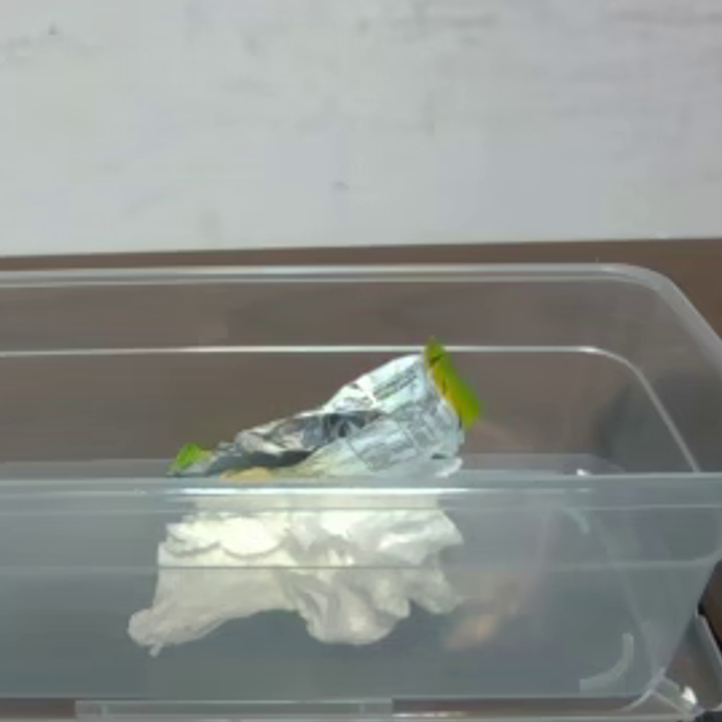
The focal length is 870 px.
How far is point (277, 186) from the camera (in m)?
0.584
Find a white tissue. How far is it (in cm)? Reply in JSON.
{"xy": [336, 564], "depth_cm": 24.7}
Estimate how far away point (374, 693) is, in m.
0.284
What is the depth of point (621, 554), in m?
0.242
